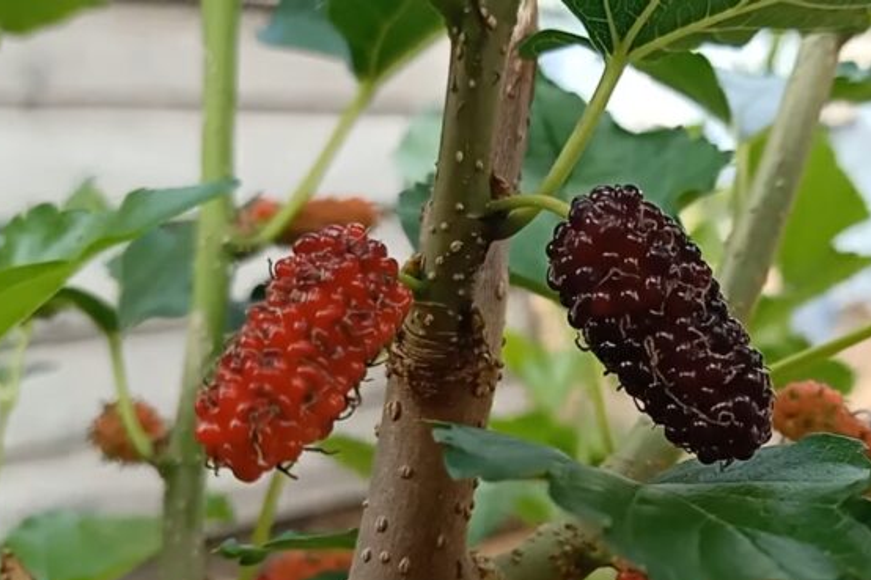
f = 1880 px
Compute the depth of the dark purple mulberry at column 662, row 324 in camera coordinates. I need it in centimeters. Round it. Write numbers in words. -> seventeen centimetres
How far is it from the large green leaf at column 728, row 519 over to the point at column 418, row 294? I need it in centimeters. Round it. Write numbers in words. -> four centimetres
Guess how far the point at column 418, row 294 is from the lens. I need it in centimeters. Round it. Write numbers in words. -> eighteen centimetres
